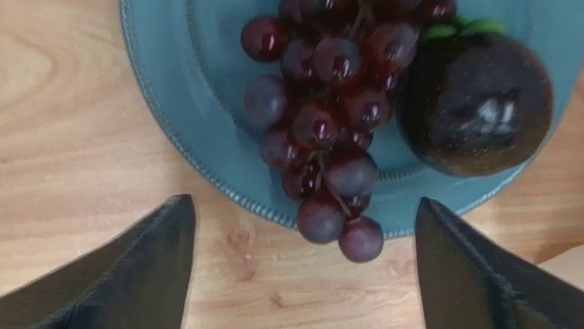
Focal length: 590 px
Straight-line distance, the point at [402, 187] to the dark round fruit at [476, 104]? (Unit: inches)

About 2.6in.

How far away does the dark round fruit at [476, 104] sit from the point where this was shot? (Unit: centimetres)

About 22.9cm.

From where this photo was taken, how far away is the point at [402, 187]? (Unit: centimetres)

About 28.1cm.

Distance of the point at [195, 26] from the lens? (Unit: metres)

About 0.264m.

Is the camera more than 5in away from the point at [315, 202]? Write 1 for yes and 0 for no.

1

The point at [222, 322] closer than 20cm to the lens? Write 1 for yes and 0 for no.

0

